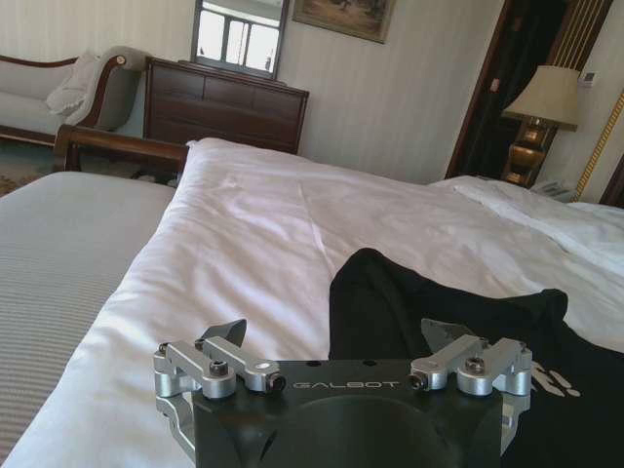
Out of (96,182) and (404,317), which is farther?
(96,182)

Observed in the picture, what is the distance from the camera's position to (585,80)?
7.726ft

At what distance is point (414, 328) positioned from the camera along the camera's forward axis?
45.8 cm

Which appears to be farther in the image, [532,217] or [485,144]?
[485,144]

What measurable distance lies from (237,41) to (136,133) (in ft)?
3.63

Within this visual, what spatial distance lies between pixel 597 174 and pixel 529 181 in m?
0.40

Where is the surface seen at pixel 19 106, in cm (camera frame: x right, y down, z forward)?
(-191.4, -86.6, 248.2)

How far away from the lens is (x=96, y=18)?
2.88 m

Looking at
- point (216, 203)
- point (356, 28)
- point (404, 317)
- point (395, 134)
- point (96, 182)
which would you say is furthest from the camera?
point (395, 134)

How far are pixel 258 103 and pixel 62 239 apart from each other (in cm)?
218.9

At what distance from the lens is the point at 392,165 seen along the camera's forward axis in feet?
12.11

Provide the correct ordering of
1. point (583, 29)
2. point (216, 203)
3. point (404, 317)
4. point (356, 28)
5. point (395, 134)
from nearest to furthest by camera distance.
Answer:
point (404, 317) → point (216, 203) → point (583, 29) → point (356, 28) → point (395, 134)

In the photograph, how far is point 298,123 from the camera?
9.618 feet

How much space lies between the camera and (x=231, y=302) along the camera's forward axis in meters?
0.49

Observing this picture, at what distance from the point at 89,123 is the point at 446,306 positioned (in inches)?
105.85

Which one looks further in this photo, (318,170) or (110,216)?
(318,170)

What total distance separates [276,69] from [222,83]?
61.5cm

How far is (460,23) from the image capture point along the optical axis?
3293 millimetres

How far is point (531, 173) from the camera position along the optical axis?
98.13 inches

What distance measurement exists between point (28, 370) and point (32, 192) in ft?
2.60

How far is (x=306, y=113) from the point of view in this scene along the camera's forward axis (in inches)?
133.43

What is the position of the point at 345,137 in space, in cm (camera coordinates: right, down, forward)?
(29.2, -93.2, 352.6)

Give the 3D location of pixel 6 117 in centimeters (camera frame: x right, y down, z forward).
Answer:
(-198.2, -78.8, 245.7)
